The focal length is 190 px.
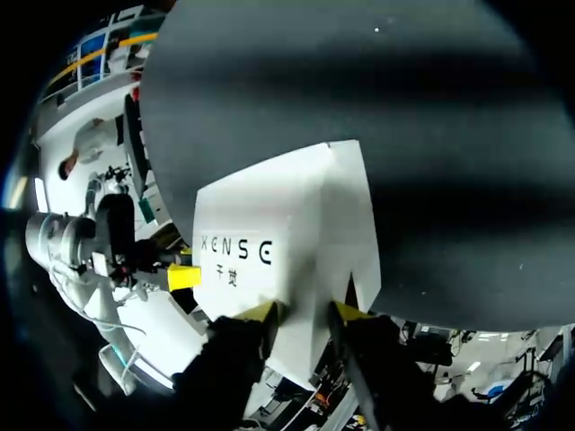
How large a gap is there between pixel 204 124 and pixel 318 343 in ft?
0.94

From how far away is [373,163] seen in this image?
0.12m

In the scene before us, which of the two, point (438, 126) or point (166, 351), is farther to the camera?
point (166, 351)

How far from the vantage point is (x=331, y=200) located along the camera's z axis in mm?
101

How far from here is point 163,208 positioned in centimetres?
220.4

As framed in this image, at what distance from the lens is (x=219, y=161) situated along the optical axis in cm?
23.0

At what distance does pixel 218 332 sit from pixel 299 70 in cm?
18.1

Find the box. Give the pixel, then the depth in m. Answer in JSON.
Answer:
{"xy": [287, 224], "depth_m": 0.108}

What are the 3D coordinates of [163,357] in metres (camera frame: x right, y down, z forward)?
(-2.375, 2.208, 2.013)

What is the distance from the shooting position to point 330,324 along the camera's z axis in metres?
0.10

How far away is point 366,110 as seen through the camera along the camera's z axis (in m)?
0.10

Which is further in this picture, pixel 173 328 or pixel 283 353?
pixel 173 328

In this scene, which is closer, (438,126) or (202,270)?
(438,126)

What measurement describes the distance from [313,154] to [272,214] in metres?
0.04

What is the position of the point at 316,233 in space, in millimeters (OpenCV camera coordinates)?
(8, 2, 97)

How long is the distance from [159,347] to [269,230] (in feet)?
11.98

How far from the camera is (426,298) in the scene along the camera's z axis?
0.15 meters

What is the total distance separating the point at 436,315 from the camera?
0.481 feet
